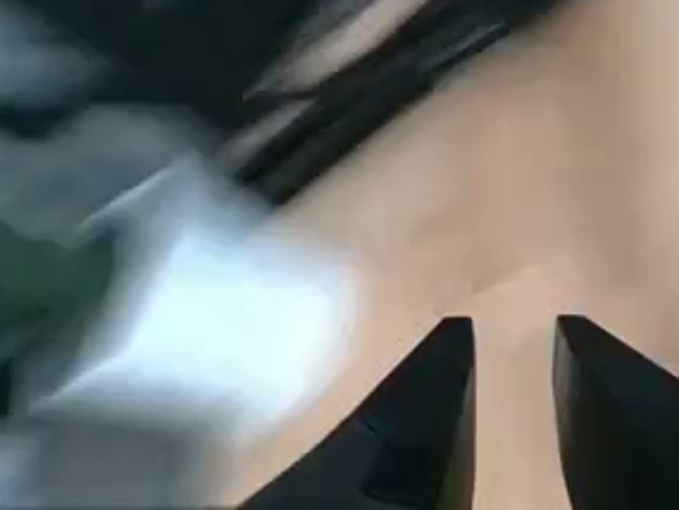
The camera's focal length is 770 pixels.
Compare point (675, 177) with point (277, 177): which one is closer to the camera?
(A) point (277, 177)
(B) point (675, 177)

(B)

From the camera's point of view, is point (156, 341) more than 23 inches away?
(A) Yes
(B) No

(B)

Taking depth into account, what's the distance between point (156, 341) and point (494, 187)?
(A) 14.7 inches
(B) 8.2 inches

(B)

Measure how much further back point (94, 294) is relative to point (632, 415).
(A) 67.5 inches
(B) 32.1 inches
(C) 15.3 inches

(C)

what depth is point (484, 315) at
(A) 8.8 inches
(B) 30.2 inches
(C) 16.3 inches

(C)

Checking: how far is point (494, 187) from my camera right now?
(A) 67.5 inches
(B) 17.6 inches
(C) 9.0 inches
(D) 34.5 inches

(B)

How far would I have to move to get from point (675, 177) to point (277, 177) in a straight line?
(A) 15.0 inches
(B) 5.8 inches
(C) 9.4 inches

(A)

